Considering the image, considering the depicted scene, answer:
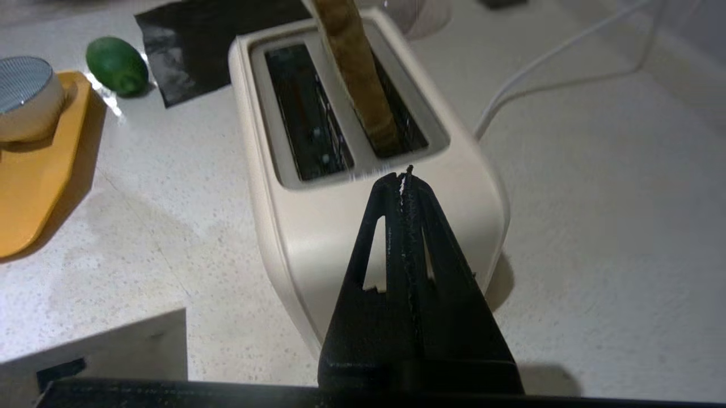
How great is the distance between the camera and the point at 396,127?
0.692 ft

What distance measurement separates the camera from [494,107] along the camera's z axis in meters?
0.444

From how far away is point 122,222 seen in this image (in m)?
0.379

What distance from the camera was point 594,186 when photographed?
373mm

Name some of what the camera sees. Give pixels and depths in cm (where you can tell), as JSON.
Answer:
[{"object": "cream toaster", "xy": [363, 187]}, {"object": "bread", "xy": [357, 73], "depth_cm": 17.6}]

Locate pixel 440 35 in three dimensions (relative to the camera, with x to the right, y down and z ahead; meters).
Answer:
(0.110, -0.250, 0.532)

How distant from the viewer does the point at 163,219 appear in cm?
38.0

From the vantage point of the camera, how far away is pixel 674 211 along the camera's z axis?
1.147 ft

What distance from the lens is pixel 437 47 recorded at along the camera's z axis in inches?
20.28

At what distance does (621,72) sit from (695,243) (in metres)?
0.248

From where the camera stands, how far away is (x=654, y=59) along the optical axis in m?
0.452

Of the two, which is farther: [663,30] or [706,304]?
[663,30]

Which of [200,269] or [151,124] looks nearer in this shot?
[200,269]

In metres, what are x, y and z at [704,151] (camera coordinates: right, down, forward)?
(0.361, -0.059, 0.388)

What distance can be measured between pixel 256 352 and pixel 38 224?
0.264 metres

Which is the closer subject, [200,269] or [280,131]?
[280,131]

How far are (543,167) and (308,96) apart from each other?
0.887ft

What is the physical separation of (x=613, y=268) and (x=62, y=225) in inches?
21.28
